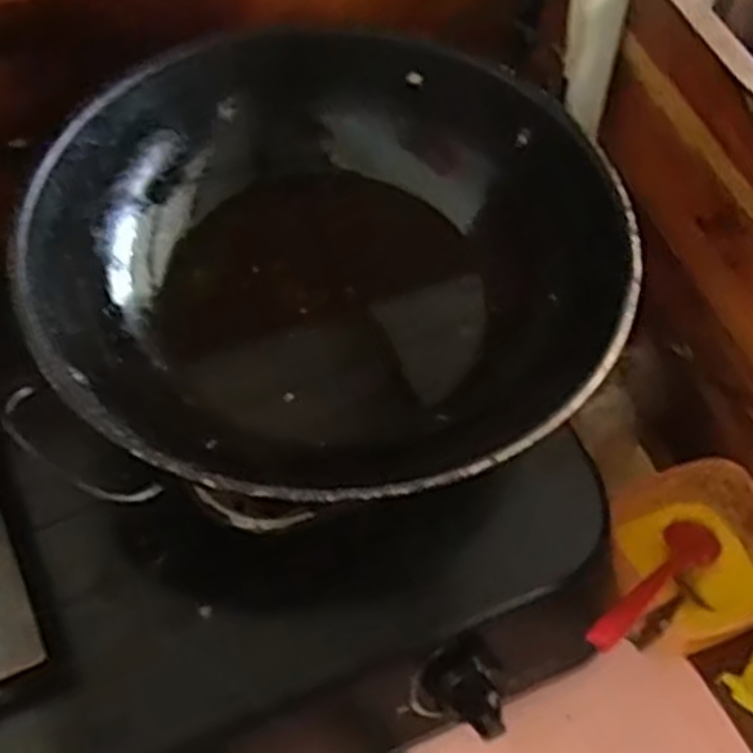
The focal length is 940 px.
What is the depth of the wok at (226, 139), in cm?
53.0
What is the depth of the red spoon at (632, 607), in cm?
55.1
